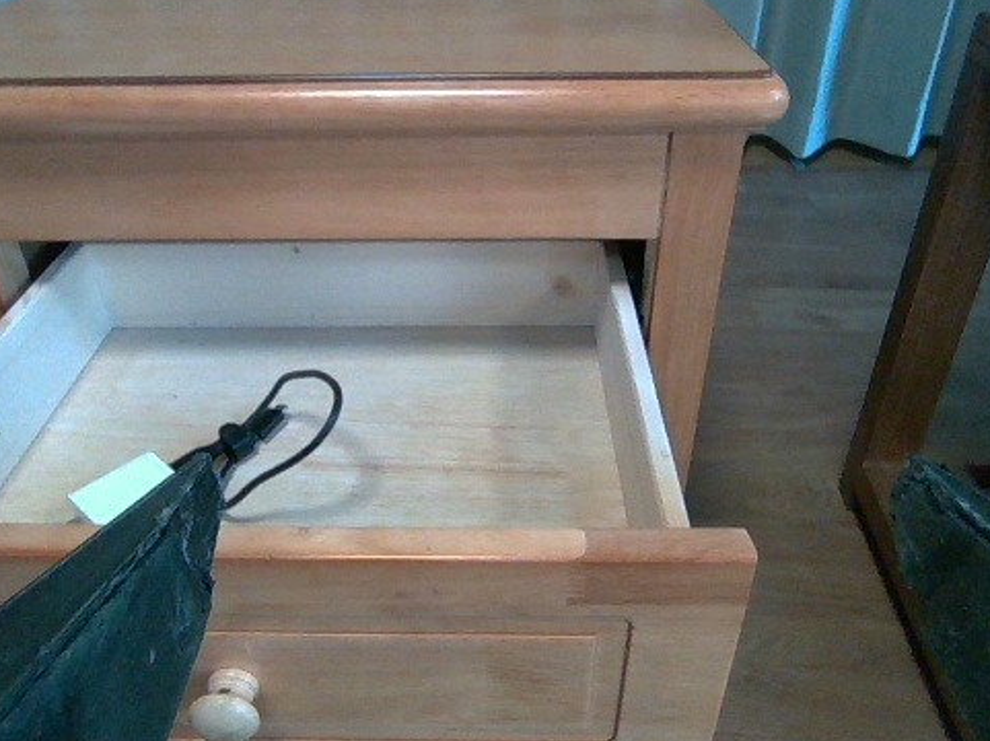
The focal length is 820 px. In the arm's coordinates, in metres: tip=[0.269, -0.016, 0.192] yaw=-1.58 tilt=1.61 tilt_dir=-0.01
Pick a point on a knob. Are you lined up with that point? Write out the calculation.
Knob: at (225, 711)
Going straight down, the gripper lands: below the picture
Offset right in the picture ≈ -0.103 m
Offset up in the picture ≈ 0.108 m
Picture right, in the arm's axes = (cos(yaw), sin(yaw)) = (cos(-1.58), sin(-1.58)) = (-0.009, -1.000)
Picture up, in the arm's axes = (-sin(yaw), cos(yaw)) = (1.000, -0.009)
Move = offset right × picture right + offset up × picture up = -0.103 × (-0.009, -1.000) + 0.108 × (1.000, -0.009) = (0.109, 0.102) m
Target = tip + move = (0.269, -0.016) + (0.109, 0.102) = (0.378, 0.086) m
Distance to move = √(0.109² + 0.102²) = 0.149 m
Lined up (within 0.02 m)? 0.149 ≥ 0.02, so no
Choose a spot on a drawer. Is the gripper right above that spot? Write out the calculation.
Drawer: at (639, 383)
Going straight down, the gripper lands: below the picture
Offset right in the picture ≈ 0.067 m
Offset up in the picture ≈ 0.254 m
Picture right, in the arm's axes = (cos(yaw), sin(yaw)) = (cos(-1.58), sin(-1.58)) = (-0.009, -1.000)
Picture up, in the arm's axes = (-sin(yaw), cos(yaw)) = (1.000, -0.009)
Move = offset right × picture right + offset up × picture up = 0.067 × (-0.009, -1.000) + 0.254 × (1.000, -0.009) = (0.253, -0.069) m
Target = tip + move = (0.269, -0.016) + (0.253, -0.069) = (0.522, -0.085) m
Distance to move = √(0.253² + (-0.069)²) = 0.262 m
Lined up (within 0.02 m)? 0.262 ≥ 0.02, so no
